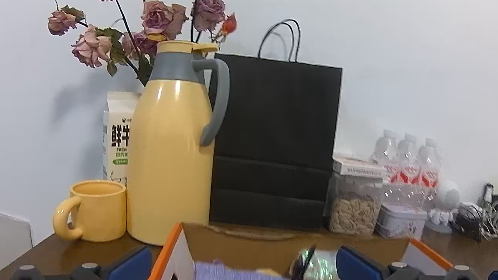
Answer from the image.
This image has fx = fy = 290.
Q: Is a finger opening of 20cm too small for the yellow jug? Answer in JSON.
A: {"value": false}
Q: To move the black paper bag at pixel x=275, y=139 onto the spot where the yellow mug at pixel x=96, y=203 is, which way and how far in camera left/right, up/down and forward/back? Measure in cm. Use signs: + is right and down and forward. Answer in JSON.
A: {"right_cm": -28.0, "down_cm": 11.2, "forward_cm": -15.6}
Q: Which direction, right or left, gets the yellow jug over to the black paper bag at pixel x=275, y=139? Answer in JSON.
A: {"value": "right"}
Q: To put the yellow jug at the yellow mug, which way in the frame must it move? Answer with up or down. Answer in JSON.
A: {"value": "down"}
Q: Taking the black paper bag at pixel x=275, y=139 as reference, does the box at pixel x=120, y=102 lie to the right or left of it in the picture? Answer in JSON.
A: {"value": "left"}
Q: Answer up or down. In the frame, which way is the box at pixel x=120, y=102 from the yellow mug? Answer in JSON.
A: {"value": "up"}
